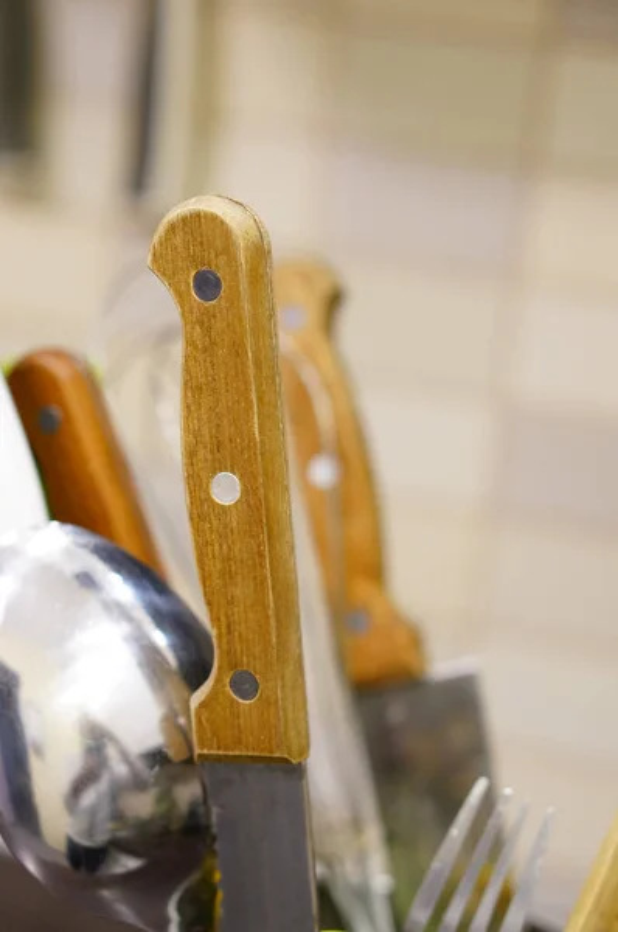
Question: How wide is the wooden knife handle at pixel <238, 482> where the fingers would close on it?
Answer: About 19 mm.

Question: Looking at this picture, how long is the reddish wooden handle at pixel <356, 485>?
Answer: 117 mm, roughly.

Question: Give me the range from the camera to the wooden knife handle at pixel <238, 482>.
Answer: Roughly 361 mm.

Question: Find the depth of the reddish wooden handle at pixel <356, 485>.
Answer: Close to 519 mm.

